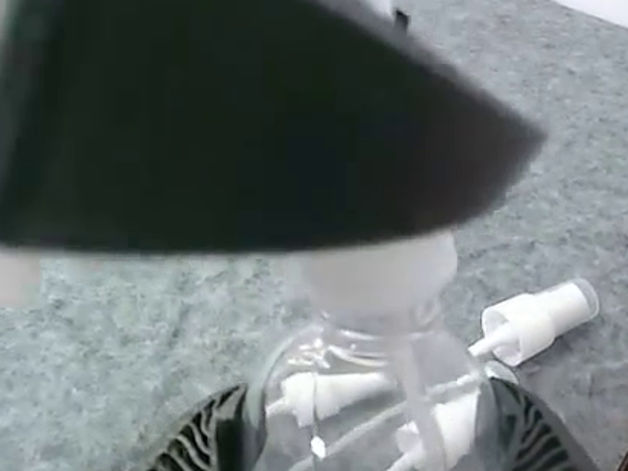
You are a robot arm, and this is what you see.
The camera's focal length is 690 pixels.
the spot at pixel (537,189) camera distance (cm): 35
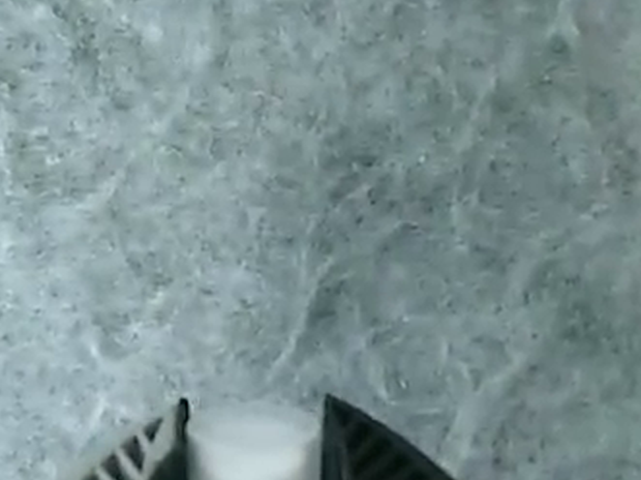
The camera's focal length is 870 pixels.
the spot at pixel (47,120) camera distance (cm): 18
